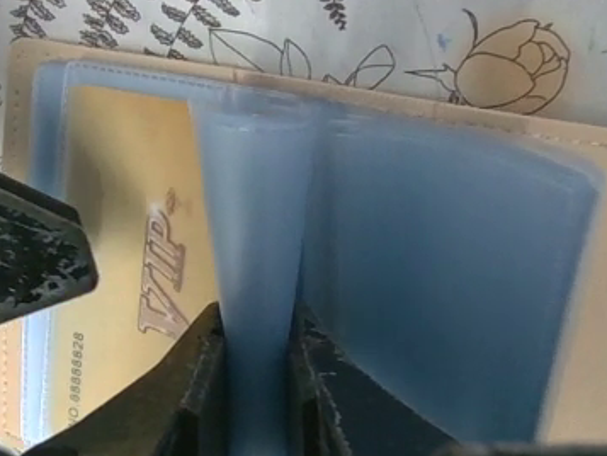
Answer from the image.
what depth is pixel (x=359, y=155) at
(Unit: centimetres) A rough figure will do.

14

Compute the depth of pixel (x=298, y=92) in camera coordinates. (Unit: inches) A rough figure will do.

6

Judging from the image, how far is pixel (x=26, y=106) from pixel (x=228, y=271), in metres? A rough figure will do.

0.08

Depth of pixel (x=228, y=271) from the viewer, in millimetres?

132

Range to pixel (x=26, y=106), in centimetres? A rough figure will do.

17

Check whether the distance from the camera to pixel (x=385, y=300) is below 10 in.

yes

